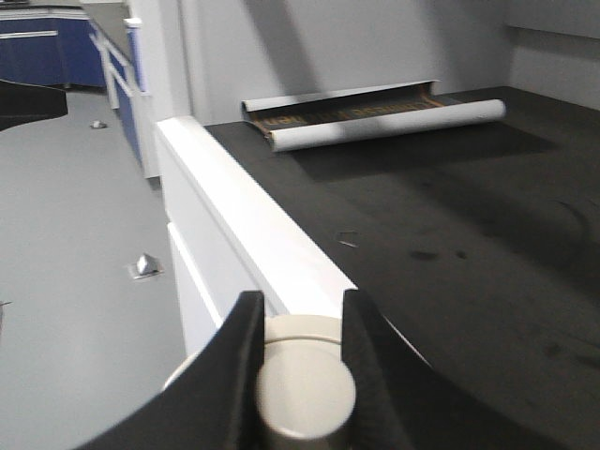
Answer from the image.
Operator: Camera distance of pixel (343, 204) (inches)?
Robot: 21.3 inches
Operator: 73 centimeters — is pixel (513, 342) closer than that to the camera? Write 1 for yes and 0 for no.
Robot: 1
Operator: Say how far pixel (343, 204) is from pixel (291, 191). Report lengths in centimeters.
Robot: 7.2 centimeters
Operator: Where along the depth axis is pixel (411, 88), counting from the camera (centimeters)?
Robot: 93.7 centimeters
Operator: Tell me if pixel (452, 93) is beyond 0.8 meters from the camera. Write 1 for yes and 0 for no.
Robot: 1
